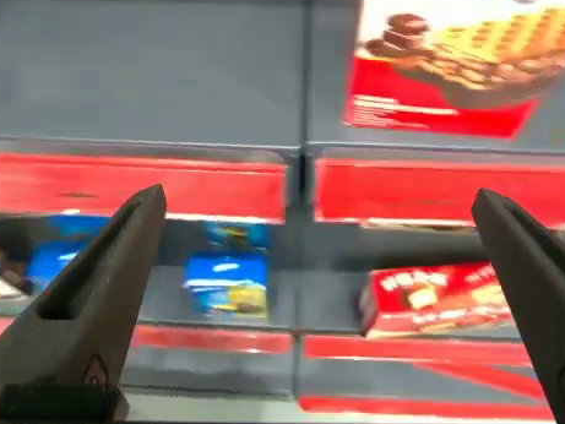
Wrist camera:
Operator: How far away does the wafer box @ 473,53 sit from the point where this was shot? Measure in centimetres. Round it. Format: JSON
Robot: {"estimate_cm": 18}
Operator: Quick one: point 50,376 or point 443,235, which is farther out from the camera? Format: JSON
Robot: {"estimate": "point 443,235"}
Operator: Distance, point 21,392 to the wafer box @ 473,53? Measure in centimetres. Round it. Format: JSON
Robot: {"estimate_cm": 20}
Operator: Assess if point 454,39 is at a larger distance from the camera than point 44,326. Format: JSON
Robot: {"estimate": true}
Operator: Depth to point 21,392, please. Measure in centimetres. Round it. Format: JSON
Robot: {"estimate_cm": 6}
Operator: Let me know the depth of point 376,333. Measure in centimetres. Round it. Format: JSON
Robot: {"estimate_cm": 53}
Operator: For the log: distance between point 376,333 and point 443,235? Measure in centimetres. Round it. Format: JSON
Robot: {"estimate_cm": 19}
